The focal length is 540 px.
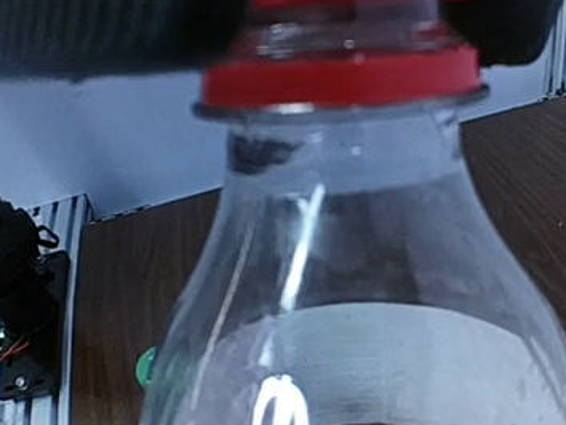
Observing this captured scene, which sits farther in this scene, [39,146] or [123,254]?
[39,146]

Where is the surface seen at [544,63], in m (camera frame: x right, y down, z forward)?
(0.389, -0.222, 0.725)

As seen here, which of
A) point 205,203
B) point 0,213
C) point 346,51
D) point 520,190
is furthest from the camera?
point 205,203

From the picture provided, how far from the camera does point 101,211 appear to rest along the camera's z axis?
29.24 inches

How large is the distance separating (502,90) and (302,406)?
77.7cm

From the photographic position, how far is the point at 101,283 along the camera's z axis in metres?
0.570

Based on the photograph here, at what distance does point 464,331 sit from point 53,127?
0.688m

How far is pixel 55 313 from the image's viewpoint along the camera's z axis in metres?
0.529

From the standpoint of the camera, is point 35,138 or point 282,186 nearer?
point 282,186

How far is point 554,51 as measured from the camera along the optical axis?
71.5 centimetres

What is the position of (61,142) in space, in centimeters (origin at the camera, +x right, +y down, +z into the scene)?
(-29.2, -8.5, 66.9)

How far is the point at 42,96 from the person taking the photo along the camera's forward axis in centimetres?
62.8

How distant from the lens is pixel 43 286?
1.715 ft

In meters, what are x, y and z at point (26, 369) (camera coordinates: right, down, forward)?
(-0.251, 0.154, 0.475)

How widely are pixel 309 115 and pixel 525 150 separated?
0.645 m

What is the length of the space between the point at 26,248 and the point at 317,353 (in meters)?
0.481

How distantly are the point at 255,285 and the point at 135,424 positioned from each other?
0.426m

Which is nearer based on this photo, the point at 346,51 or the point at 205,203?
the point at 346,51

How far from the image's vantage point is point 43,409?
0.448 metres

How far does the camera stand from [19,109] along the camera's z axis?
0.630 m

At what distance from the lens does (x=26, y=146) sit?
0.659 meters

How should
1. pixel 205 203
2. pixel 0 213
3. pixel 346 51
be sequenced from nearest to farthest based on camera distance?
1. pixel 346 51
2. pixel 0 213
3. pixel 205 203

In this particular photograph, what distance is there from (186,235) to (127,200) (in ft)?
0.578
